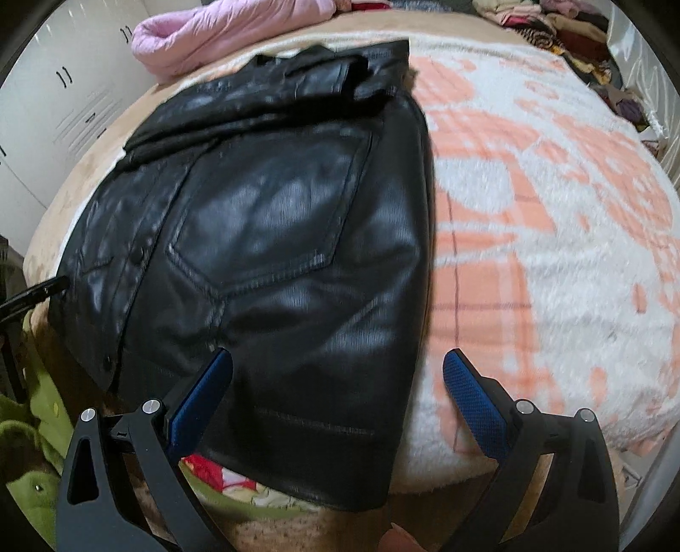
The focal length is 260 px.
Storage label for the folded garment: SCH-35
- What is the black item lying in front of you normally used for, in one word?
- Wearing.
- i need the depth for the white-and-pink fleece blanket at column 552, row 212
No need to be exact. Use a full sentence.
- The distance from the camera to the white-and-pink fleece blanket at column 552, row 212 comes out to 14 cm.
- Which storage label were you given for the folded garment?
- The storage label for the folded garment is SCH-35.
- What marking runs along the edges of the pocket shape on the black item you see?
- A line of stitching runs along the edges of the pocket shape.
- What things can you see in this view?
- I can see a folded black leather-look garment, a white and peach blanket, a rolled pink quilt, a pile of clothes, white cabinets and two gripper fingers with blue pads.
